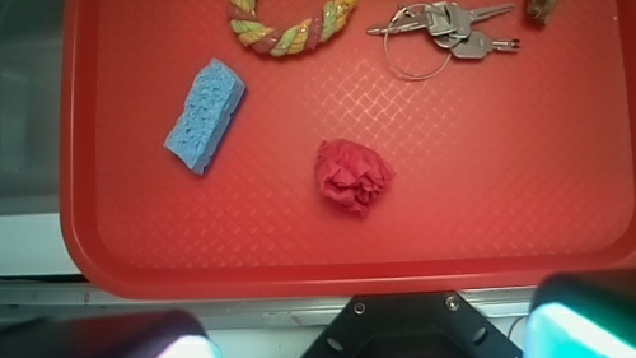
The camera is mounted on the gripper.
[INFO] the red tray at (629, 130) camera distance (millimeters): 299
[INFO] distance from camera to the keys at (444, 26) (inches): 11.4
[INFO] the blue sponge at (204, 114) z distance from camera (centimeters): 27.2
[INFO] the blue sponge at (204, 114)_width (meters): 0.030
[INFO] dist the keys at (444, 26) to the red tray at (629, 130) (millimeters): 154
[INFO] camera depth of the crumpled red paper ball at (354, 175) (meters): 0.250
